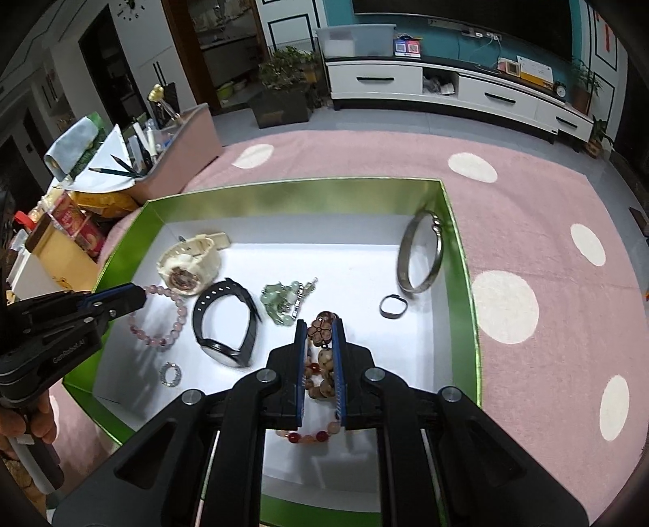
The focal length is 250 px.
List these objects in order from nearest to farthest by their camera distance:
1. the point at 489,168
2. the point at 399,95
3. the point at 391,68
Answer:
the point at 489,168 → the point at 391,68 → the point at 399,95

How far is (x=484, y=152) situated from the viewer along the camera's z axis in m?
0.289

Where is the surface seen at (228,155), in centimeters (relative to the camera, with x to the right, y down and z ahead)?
(-15.8, -18.5, 38.1)

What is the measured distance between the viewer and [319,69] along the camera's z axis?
136.3 cm

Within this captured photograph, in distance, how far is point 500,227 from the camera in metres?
0.209

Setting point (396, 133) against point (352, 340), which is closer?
point (352, 340)

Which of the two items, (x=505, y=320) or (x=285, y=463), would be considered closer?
(x=285, y=463)

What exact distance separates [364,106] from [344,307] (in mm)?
1677

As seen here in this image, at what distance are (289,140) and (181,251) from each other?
0.245 metres

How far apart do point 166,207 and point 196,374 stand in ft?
0.532

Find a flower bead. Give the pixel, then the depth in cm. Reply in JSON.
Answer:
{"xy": [323, 333], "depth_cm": 12.8}

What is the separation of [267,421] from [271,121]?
1747 millimetres

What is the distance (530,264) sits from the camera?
17.8 cm

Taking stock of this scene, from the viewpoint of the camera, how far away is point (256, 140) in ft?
1.270

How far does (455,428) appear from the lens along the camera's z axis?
0.050 m

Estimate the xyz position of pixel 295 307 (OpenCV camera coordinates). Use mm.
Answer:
(-20, 34, 193)

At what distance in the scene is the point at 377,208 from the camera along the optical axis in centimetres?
18.4

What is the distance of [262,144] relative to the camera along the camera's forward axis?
0.375 m
